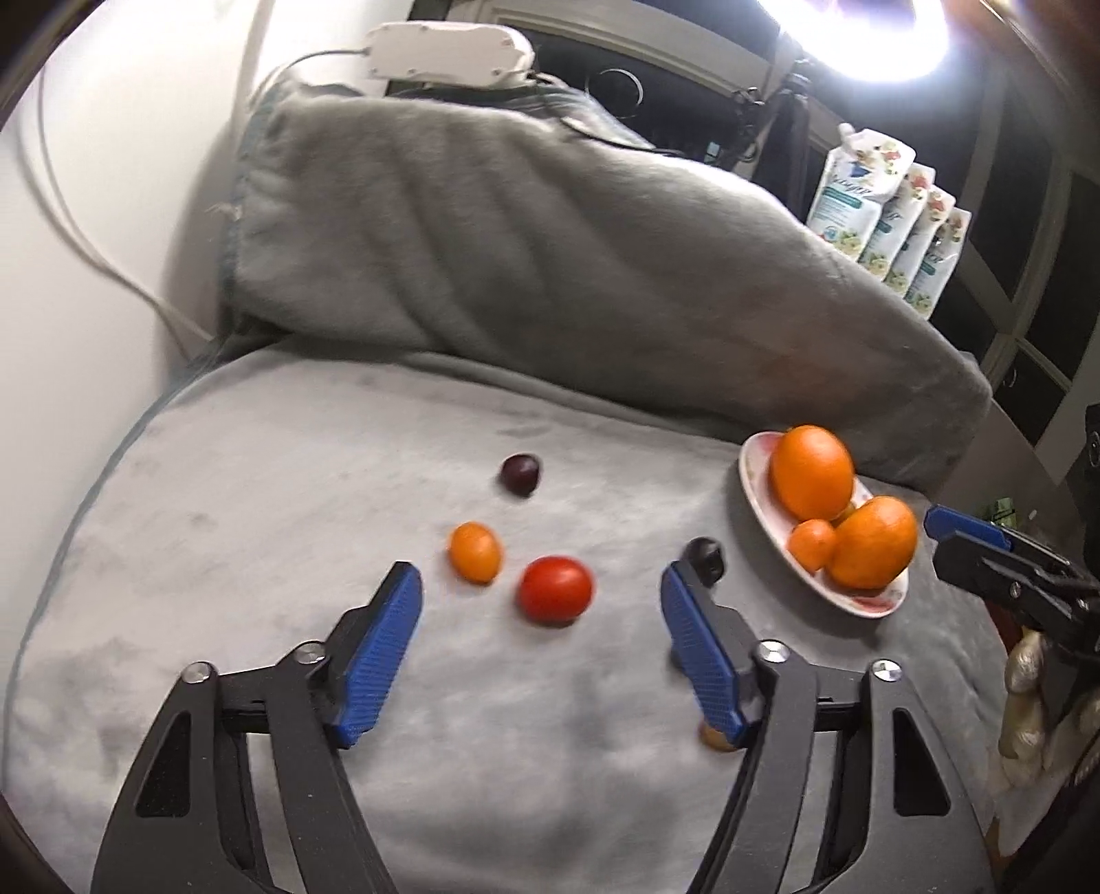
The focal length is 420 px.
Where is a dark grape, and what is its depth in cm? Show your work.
Pixel: (521, 470)
Endpoints: (513, 493), (526, 453)
Size in the image = √((526 − 513)² + (493 − 453)²) = 42 px
Real size ≈ 2.3 cm
Depth = focal length × real size ÷ size in the image = 420 × 2.3 ÷ 42 = 23.0 cm
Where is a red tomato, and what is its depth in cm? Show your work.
Pixel: (555, 588)
Endpoints: (518, 590), (593, 590)
Size in the image = 593 − 518 = 75 px
Real size ≈ 3.3 cm
Depth = focal length × real size ÷ size in the image = 420 × 3.3 ÷ 75 = 18.5 cm
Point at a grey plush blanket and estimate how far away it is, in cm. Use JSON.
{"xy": [498, 237], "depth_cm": 23.9}
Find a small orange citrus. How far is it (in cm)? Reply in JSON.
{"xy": [811, 470], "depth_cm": 25.8}
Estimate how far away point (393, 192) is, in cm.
22.3
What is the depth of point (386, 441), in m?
0.238
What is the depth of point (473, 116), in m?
0.198
